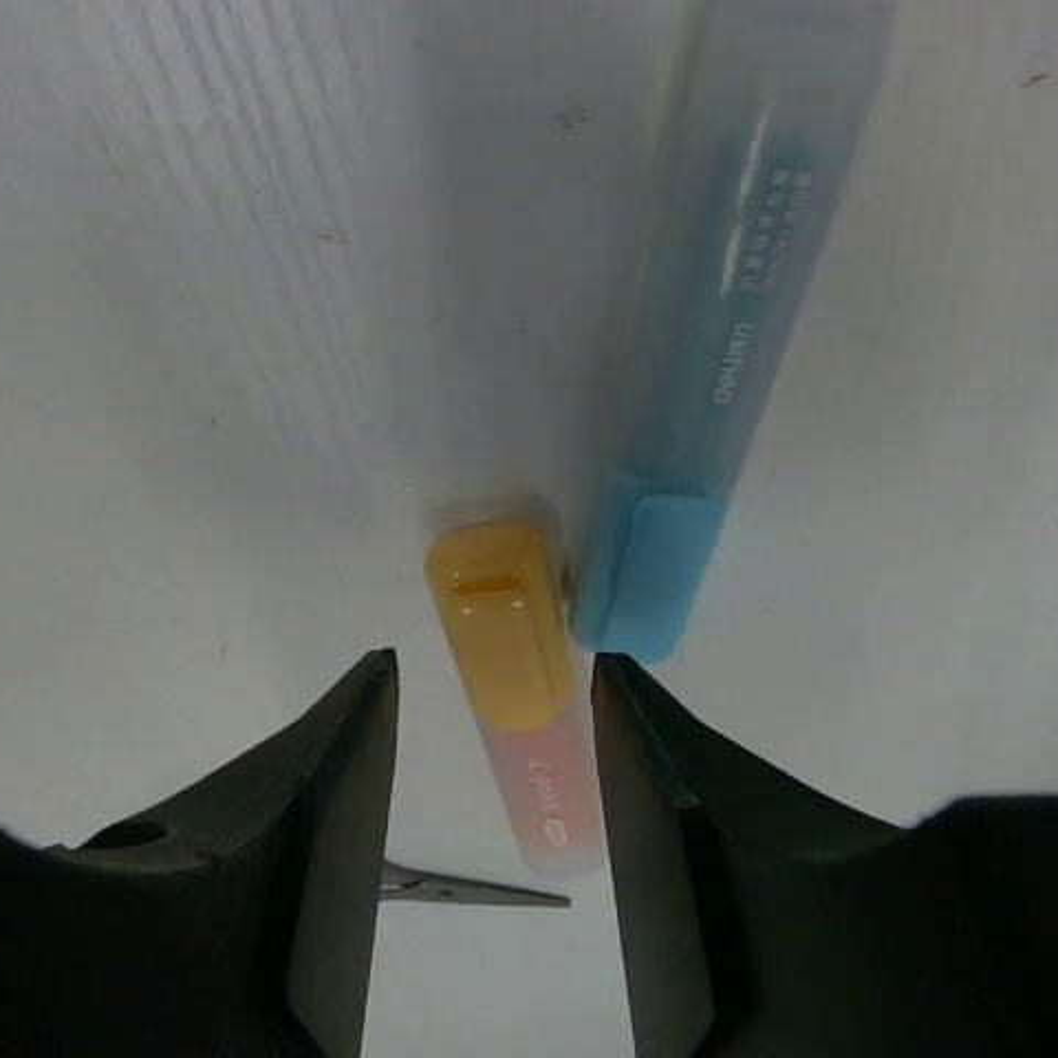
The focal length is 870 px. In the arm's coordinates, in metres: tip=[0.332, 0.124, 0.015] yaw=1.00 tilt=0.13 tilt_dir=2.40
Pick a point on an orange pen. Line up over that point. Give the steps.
Orange pen: pixel (505, 629)
Spot straight below the gripper: (491, 601)
Gap right in the image ≈ 0.003 m
Gap up in the image ≈ -0.008 m
Image right, in the arm's axes = (cos(yaw), sin(yaw)) = (cos(1.00), sin(1.00)) = (0.540, 0.841)
Image up, in the arm's axes = (-sin(yaw), cos(yaw)) = (-0.841, 0.540)
Move = gap right × image right + gap up × image up = 0.003 × (0.540, 0.841) + (-0.008) × (-0.841, 0.540) = (0.008, -0.002) m
Goal = tip + move = (0.332, 0.124) + (0.008, -0.002) = (0.340, 0.122) m
Distance to move = √(0.008² + (-0.002)²) = 0.008 m
Lined up to begin with (within 0.02 m)? 0.008 < 0.02, so yes
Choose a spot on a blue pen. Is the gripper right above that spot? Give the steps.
Blue pen: pixel (726, 309)
Spot straight below the gripper: (491, 601)
Gap right in the image ≈ 0.038 m
Gap up in the image ≈ 0.054 m
Image right, in the arm's axes = (cos(yaw), sin(yaw)) = (cos(1.00), sin(1.00)) = (0.540, 0.841)
Image up, in the arm's axes = (-sin(yaw), cos(yaw)) = (-0.841, 0.540)
Move = gap right × image right + gap up × image up = 0.038 × (0.540, 0.841) + 0.054 × (-0.841, 0.540) = (-0.025, 0.061) m
Goal = tip + move = (0.332, 0.124) + (-0.025, 0.061) = (0.307, 0.185) m
Distance to move = √((-0.025)² + 0.061²) = 0.066 m
Lined up (within 0.02 m)? 0.066 ≥ 0.02, so no
